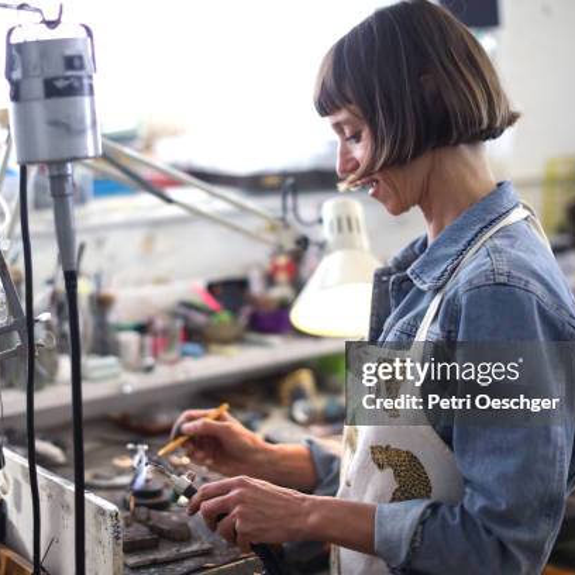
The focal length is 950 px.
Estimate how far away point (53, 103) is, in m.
0.921
